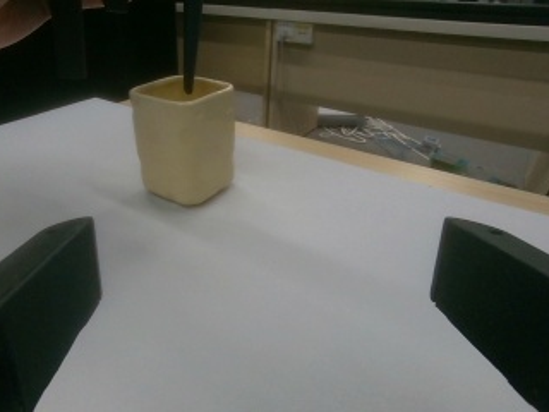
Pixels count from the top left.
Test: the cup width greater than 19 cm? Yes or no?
no
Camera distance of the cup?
about 32.9 cm
